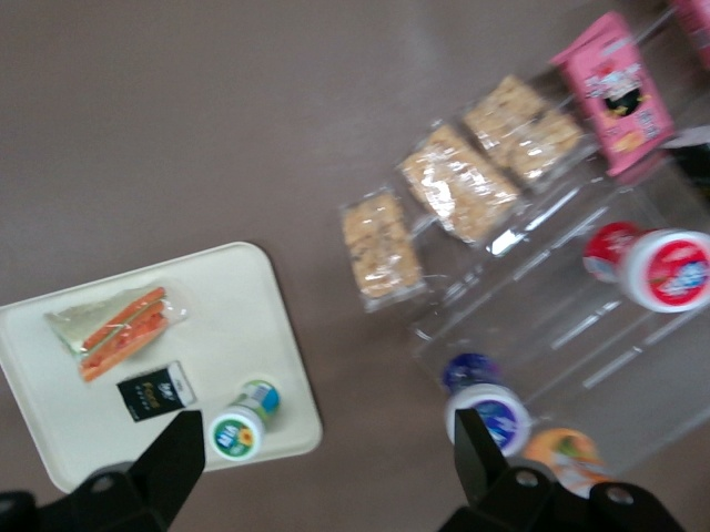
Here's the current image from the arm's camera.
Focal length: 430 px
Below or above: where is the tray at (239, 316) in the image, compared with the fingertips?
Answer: above
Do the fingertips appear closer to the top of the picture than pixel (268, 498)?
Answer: yes
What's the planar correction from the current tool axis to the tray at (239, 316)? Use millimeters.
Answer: 134 mm to the left, 49 mm down
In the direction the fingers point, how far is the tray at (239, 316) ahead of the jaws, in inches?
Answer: 13.4 in
